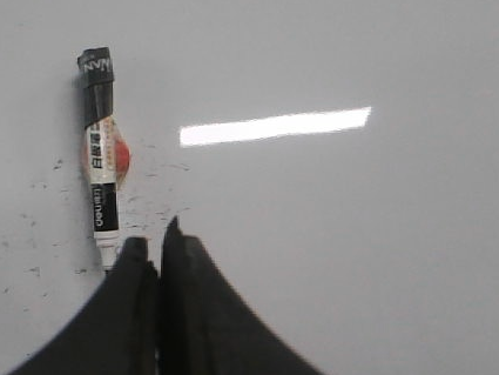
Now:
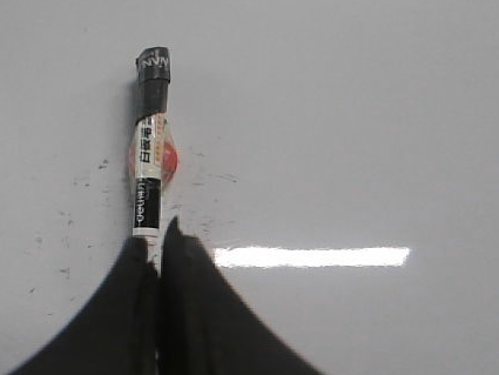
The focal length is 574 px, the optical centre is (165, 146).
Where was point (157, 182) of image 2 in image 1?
[112, 185]
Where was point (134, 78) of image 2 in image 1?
[77, 75]
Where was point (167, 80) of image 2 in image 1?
[110, 81]
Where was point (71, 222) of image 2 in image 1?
[34, 224]
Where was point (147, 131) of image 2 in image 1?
[96, 136]
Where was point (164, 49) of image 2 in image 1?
[105, 50]
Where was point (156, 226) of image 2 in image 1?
[116, 228]
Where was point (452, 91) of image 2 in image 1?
[390, 58]
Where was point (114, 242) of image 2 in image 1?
[78, 239]
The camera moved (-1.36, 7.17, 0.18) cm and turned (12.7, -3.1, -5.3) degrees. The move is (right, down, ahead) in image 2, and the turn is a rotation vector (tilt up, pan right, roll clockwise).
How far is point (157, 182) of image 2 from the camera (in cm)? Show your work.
Match in image 1: (112, 185)
Lens distortion: small
With the camera's turn undone = (112, 185) rotated by (-12.7, 3.1, 5.3) degrees = (132, 313)
Parallax in y = 313 - 182 = 131 px
Pixels from centre = 313 - 146 = 167 px
Depth = (focal length · move down - pixels from centre · move ahead) / parallax = (574 · 7.17 - 167 · 0.18) / 131 = (4115.58 - 30.06) / 131 = 4085.52 / 131 = 31.2 cm
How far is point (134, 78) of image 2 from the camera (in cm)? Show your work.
Match in image 1: (77, 75)
Lens distortion: small
With the camera's turn undone = (77, 75) rotated by (-12.7, 3.1, 5.3) degrees = (110, 196)
Parallax in y = 196 - 78 = 118 px
Pixels from centre = 196 - 146 = 50 px
Depth = (focal length · move down - pixels from centre · move ahead) / parallax = (574 · 7.17 - 50 · 0.18) / 118 = (4115.58 - 9) / 118 = 4106.58 / 118 = 34.8 cm
